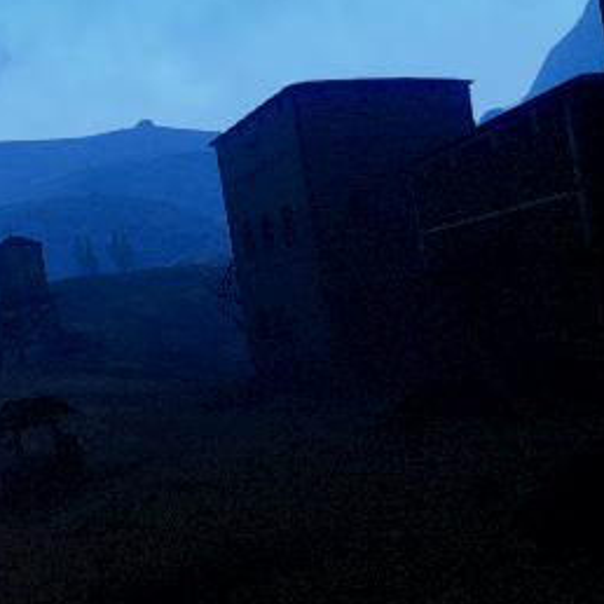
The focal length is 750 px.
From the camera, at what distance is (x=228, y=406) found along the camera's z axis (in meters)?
27.6

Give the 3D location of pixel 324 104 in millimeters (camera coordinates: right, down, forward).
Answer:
(799, -7269, 27308)

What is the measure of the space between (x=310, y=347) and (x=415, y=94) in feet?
35.0

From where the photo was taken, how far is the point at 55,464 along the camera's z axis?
1775 centimetres

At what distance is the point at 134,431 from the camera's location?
25314 mm

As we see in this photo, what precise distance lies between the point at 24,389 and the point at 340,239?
1598 cm

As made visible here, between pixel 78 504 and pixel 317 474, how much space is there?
17.5 ft

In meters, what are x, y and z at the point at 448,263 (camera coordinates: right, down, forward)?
(3.78, -1.02, 19.44)

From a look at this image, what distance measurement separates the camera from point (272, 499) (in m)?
14.3

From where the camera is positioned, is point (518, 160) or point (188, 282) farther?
point (188, 282)

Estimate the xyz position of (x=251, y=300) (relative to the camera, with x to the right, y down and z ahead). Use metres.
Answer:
(-2.24, -0.08, 32.98)

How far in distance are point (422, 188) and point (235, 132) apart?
1154 centimetres

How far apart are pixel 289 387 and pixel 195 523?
1727 centimetres

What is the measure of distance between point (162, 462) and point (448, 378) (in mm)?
7764

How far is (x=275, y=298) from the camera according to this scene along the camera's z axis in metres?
30.8

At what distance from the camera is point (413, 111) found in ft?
95.3

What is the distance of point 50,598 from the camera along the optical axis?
1098cm

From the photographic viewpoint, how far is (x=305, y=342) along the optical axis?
28922mm

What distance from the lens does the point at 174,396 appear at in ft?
102
